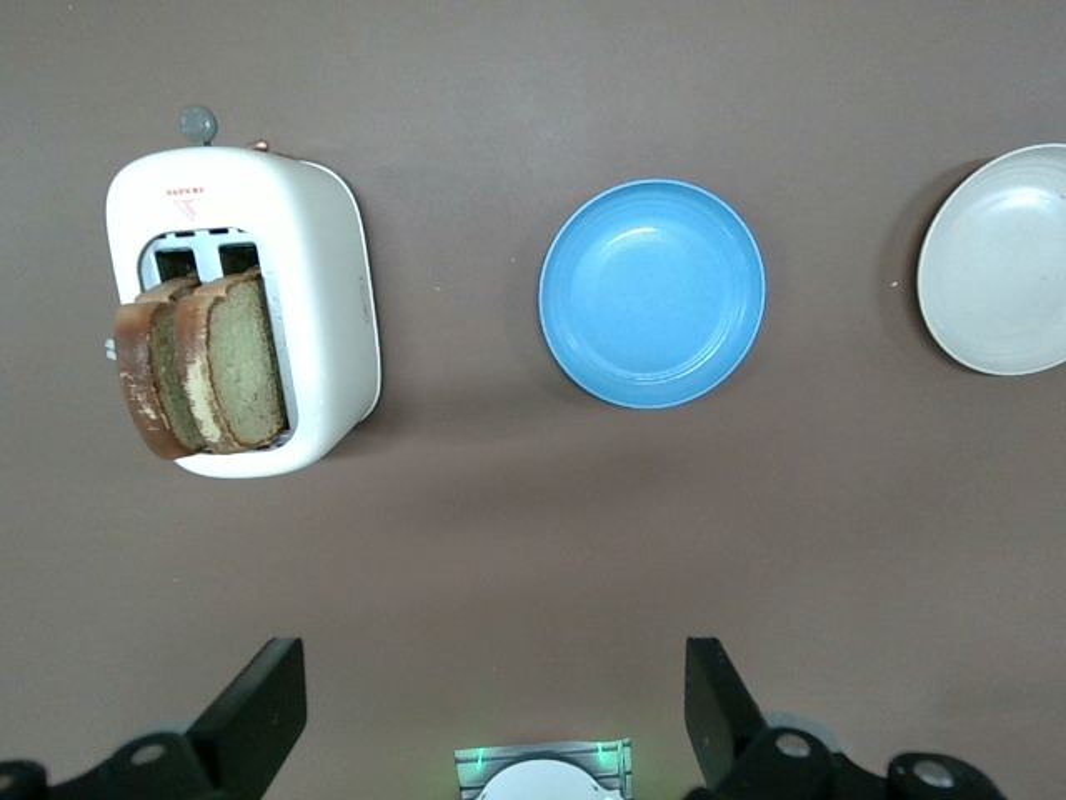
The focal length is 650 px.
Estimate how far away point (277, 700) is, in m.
0.135
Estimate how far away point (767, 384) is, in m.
0.611
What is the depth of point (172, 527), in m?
0.640
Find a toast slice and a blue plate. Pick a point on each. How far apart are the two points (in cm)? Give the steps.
Toast slice: pixel (227, 359), depth ~ 39.0 cm
Blue plate: pixel (653, 284), depth ~ 57.9 cm
Offset across the image ~ 30.3 cm
Depth offset = 57.9 - 39.0 = 18.9 cm
Straight-line distance = sqrt(offset across the image**2 + depth offset**2) = sqrt(30.3**2 + 18.9**2) = 35.7 cm
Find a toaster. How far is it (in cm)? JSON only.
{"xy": [212, 212], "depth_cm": 40.9}
